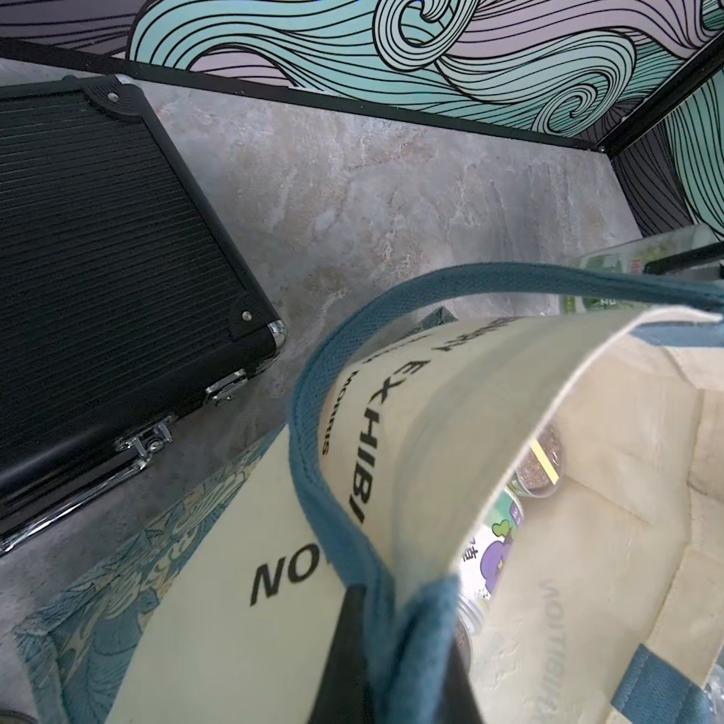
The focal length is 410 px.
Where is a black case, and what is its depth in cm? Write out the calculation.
Pixel: (2, 314)
Edges: (5, 87), (56, 523)
Size in the image = √((56 - 5)² + (523 - 87)²) = 439 px
Actual size ≈ 23.9 cm
Depth = focal length · actual size / size in the image = 410 · 23.9 / 439 = 22.3 cm
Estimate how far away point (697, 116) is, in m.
0.644
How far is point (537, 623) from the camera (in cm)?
29.0
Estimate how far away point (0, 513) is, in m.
0.200
